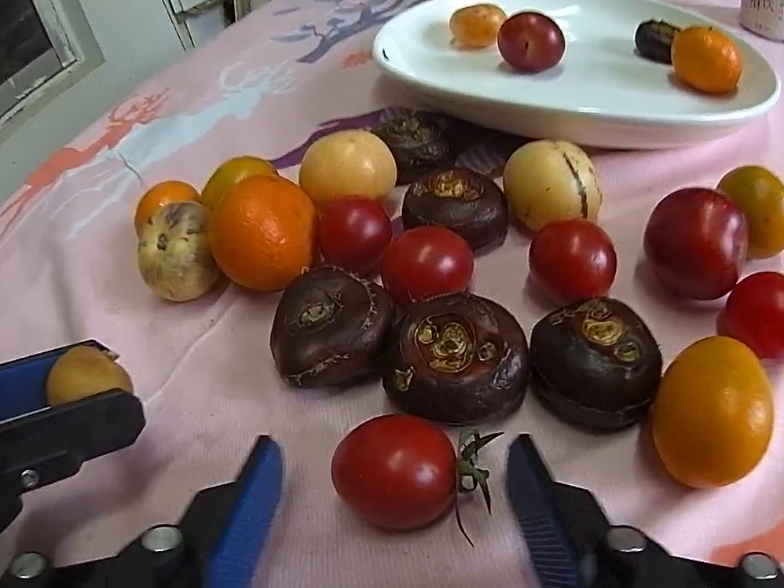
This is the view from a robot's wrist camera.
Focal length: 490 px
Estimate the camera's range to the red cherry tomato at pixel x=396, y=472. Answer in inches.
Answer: Estimated at 4 inches.
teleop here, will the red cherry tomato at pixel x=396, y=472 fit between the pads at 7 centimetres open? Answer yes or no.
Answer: Yes.
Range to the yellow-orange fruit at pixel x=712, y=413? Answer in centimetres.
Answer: 10 centimetres from the camera.
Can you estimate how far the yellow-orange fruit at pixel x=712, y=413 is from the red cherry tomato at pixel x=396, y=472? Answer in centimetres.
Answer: It's about 8 centimetres.
